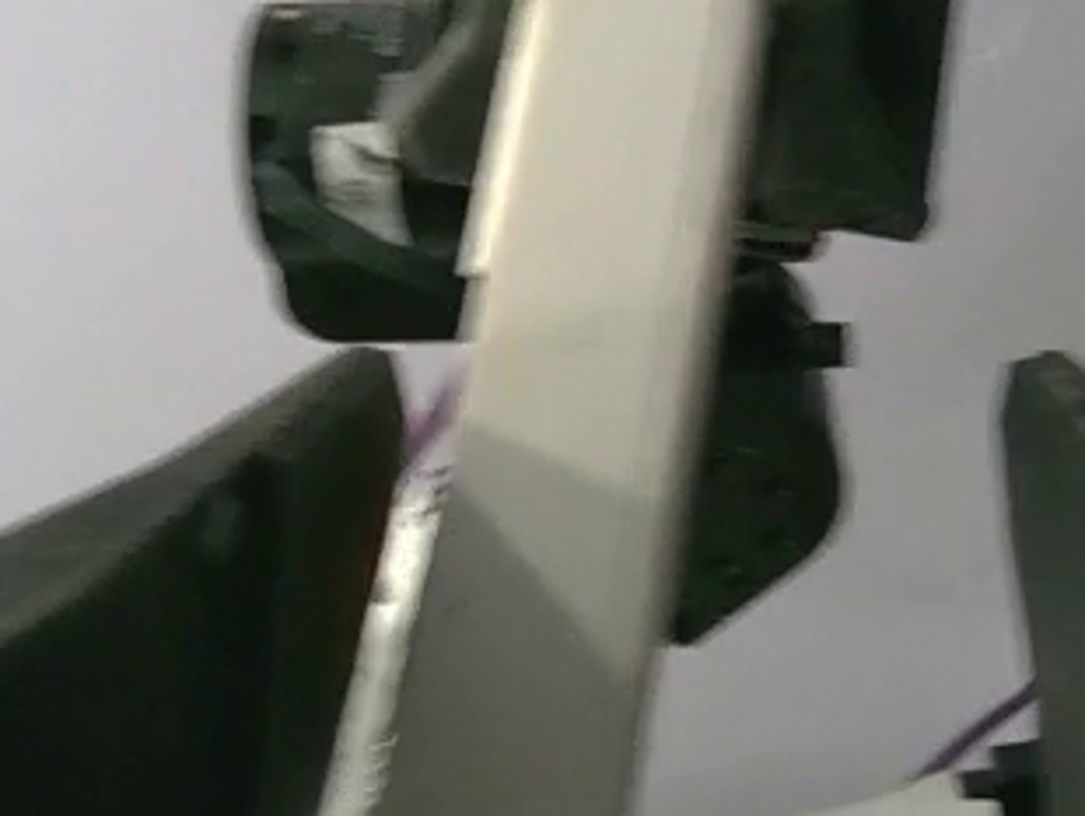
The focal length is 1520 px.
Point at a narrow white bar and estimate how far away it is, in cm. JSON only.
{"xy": [642, 8], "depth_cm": 14.4}
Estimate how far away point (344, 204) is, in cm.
30.1
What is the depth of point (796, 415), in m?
0.32
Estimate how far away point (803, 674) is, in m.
0.78
